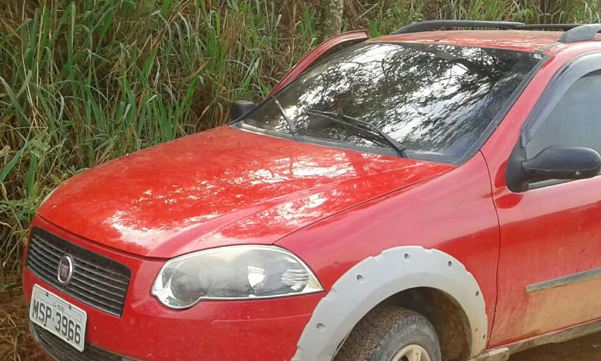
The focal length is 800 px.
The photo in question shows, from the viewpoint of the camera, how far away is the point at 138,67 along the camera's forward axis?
200 inches

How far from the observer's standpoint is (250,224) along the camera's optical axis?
8.50 feet

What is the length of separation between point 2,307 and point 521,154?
101 inches

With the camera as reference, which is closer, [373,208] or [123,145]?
[373,208]

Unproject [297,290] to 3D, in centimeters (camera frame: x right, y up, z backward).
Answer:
(-1, -34, -250)

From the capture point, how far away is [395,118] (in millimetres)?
3401

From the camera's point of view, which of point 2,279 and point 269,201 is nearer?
point 269,201

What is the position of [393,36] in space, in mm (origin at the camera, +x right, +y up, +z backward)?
(473, 735, -4161)

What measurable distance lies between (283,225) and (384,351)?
0.56m

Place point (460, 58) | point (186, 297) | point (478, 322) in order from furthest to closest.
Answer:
point (460, 58) > point (478, 322) > point (186, 297)

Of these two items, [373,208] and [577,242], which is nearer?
[373,208]

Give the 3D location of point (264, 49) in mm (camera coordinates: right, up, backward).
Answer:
(-273, 979, -6036)

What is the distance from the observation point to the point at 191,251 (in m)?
2.52

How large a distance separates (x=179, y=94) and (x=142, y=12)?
586 mm

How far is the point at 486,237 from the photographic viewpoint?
2946mm

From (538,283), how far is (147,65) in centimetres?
287

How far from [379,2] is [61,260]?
17.1 feet

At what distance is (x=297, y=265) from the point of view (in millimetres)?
2507

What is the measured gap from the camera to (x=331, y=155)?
319 centimetres

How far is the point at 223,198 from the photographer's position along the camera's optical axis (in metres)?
2.78

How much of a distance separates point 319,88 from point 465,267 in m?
1.33

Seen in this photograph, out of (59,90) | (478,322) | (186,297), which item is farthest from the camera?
(59,90)

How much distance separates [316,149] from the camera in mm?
3286
